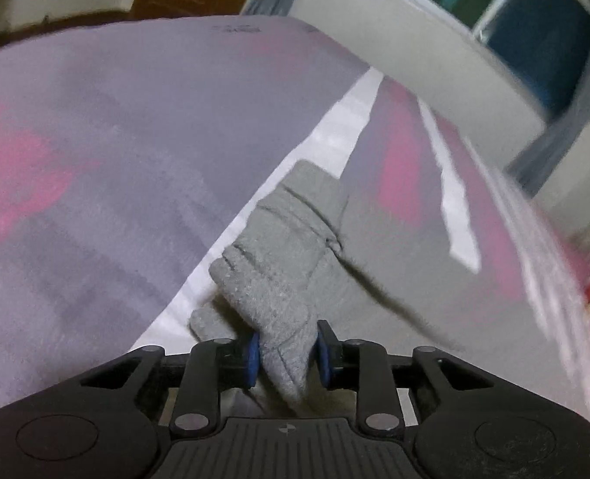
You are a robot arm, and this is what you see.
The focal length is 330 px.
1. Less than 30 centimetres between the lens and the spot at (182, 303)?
yes
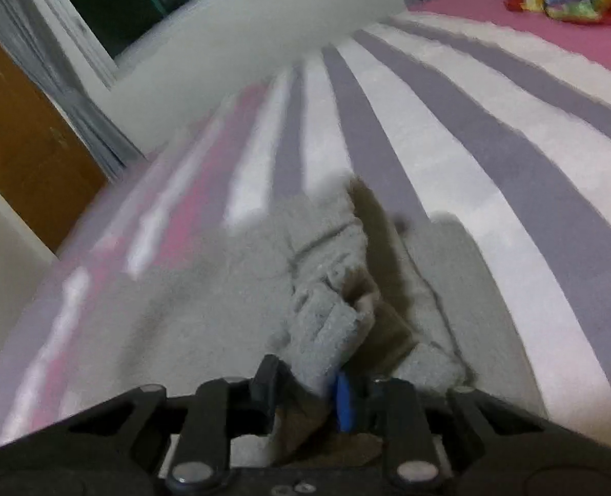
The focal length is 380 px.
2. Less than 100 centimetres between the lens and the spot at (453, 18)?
yes
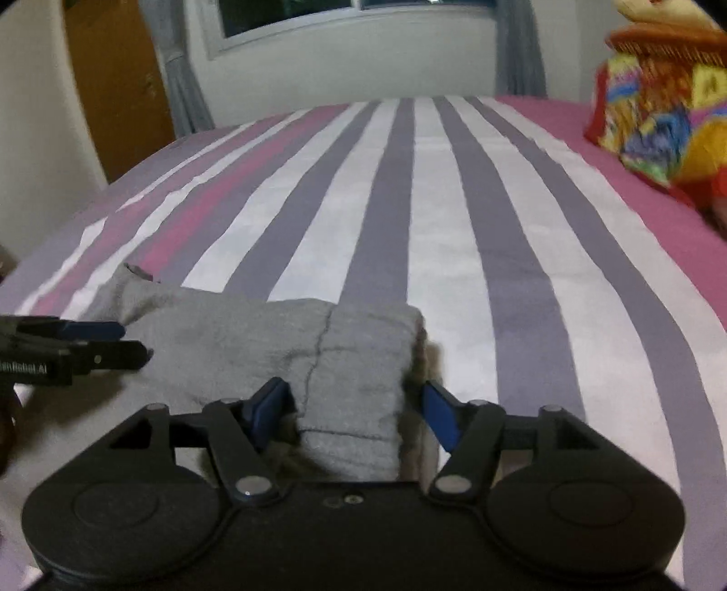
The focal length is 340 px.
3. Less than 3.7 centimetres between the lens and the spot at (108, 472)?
no
